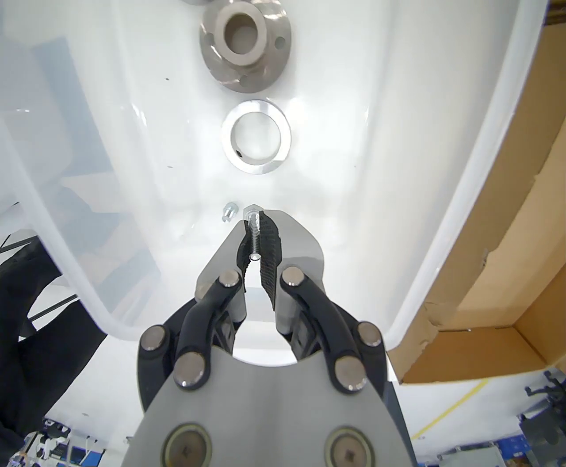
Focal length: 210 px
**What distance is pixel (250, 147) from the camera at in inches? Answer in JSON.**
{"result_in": 6.5}

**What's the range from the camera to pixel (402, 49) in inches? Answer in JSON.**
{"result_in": 5.0}

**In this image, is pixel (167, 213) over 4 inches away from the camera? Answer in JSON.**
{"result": true}

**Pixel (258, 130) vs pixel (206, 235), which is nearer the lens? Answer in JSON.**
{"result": "pixel (258, 130)"}

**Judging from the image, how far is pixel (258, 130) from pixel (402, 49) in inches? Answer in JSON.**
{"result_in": 4.3}

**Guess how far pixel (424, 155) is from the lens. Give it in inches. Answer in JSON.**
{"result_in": 6.4}

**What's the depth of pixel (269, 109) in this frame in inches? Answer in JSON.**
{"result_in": 5.9}

